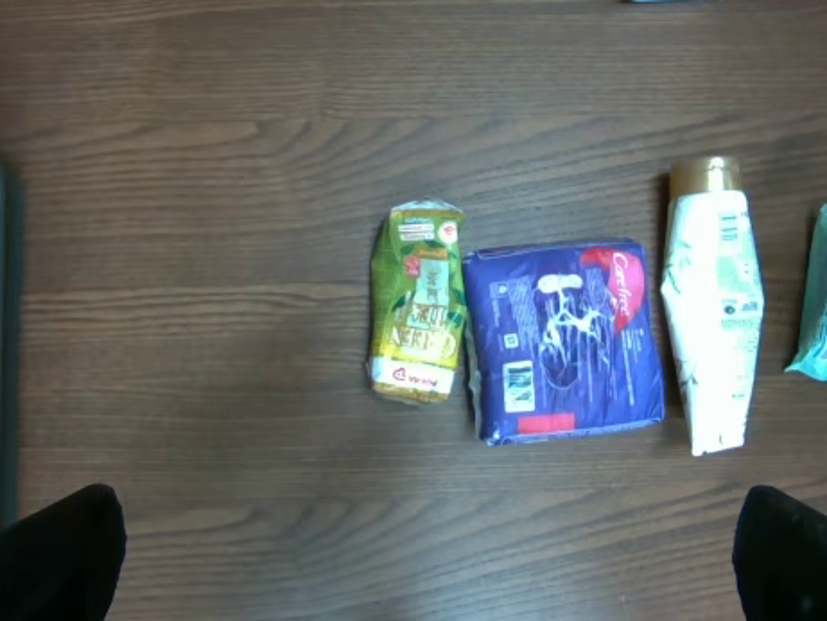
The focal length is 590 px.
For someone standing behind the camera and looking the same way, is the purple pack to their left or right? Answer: Right
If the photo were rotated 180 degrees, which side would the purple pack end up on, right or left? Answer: Left
